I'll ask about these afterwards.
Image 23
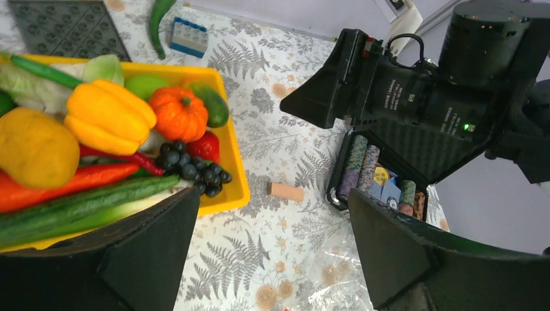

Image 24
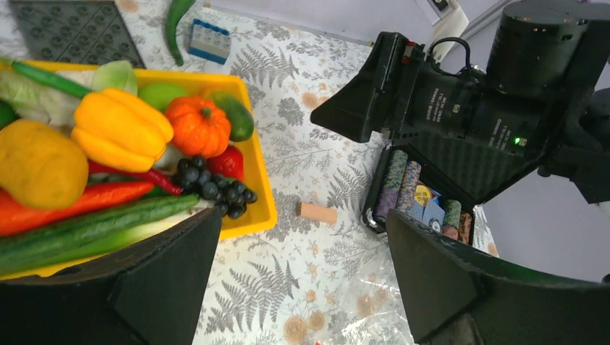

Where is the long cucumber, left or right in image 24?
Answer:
Left
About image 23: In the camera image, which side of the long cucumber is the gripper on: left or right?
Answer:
Right
